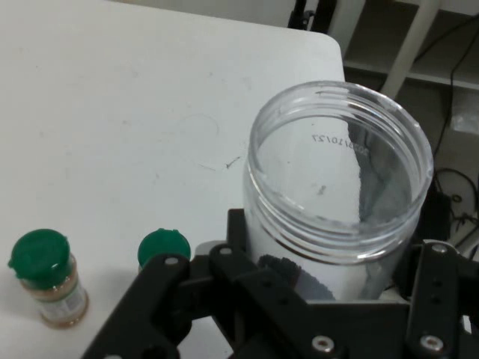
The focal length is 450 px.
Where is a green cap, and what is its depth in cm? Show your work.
Location: (40, 253)
Opposite edges: (36, 230), (42, 289)
Span in the image = sqrt((42 - 36)^2 + (289 - 230)^2) = 59 px
Actual span ≈ 3.9 cm
Distance = focal length * actual span / span in the image = 450 * 3.9 / 59 = 29.7 cm
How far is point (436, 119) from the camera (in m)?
1.41
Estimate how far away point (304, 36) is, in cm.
64.5
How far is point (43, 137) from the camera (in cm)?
48.0
